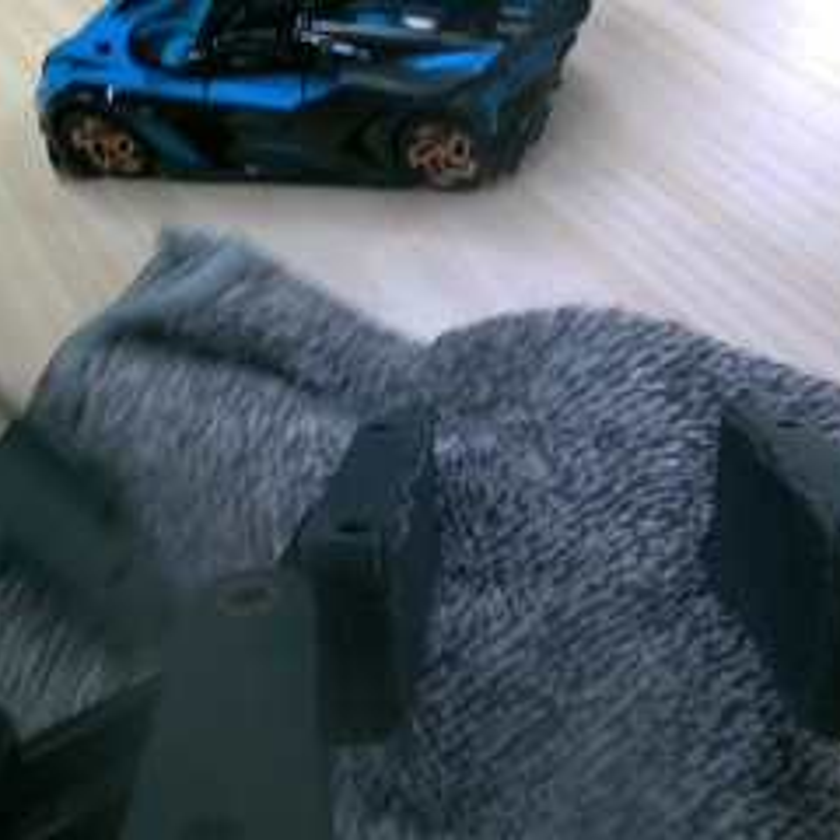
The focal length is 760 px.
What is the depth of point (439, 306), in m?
0.167
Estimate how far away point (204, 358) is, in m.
0.110
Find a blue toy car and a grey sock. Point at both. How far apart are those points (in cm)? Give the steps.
Blue toy car: at (309, 82), depth ≈ 17.2 cm
Grey sock: at (593, 509), depth ≈ 9.2 cm
Offset across the image ≈ 10.3 cm
Depth offset = 17.2 - 9.2 = 8.0 cm
Distance = sqrt(offset across the image^2 + depth offset^2) = sqrt(10.3^2 + 8.0^2) = 13.0 cm
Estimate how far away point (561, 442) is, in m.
0.095
